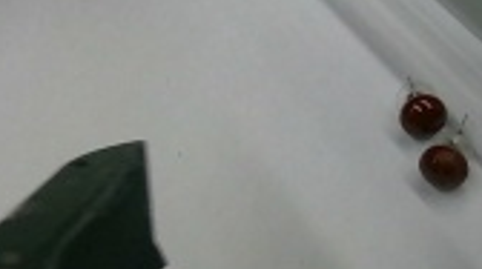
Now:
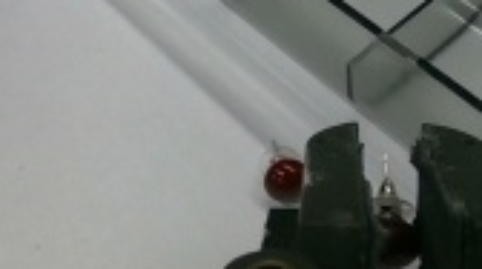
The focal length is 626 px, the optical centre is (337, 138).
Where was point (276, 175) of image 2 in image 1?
[413, 111]
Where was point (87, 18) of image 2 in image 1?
out of view
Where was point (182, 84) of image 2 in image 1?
[322, 15]
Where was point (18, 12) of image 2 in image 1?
out of view
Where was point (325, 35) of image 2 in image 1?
out of view
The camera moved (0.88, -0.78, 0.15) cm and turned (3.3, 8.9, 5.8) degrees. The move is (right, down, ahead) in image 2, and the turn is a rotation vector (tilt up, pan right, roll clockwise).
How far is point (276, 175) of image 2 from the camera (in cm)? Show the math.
Same point in image 1: (413, 111)
Lens distortion: small
Without the rotation = (413, 111) rotated by (-3.3, -8.9, -5.8) degrees = (314, 145)
Parallax in x = 314 − 276 = 38 px
Pixels from centre = 314 − 337 = -23 px
Depth = (focal length × move right − pixels from centre × move ahead) / parallax = (626 × 0.88 − (-23) × 0.15) / 38 = (550.88 − (-3.45)) / 38 = 554.33 / 38 = 14.6 cm
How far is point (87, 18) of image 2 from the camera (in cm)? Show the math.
Same point in image 1: out of view, so can't triangulate
Depth by eye ≈ 19.2 cm
